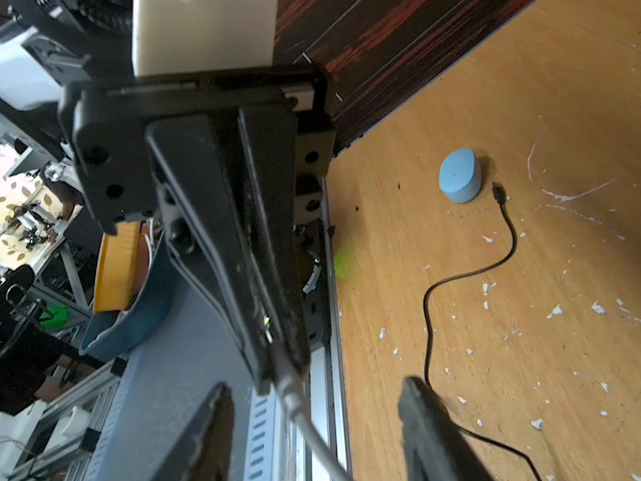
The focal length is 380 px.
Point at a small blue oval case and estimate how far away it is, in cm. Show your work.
Position in the image: (462, 173)
Opposite edges: (460, 149), (460, 202)
Span in the image = 202 - 149 = 53 px
Actual span ~ 5.8 cm
Depth = focal length * actual span / span in the image = 380 * 5.8 / 53 = 41.6 cm
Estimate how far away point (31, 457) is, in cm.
72.4
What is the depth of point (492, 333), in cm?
30.3
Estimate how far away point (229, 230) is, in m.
0.108
